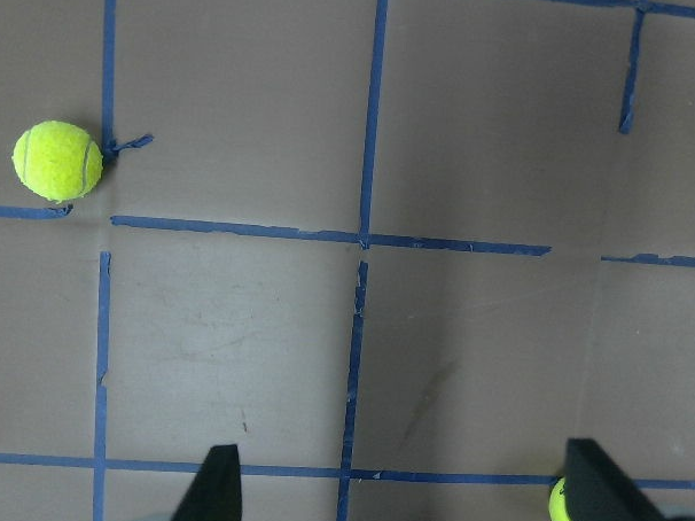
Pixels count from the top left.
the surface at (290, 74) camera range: 49 centimeters
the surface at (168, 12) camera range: 47 centimeters
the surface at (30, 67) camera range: 47 centimeters
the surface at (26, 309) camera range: 50 centimeters
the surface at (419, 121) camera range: 50 centimeters
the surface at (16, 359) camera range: 51 centimeters
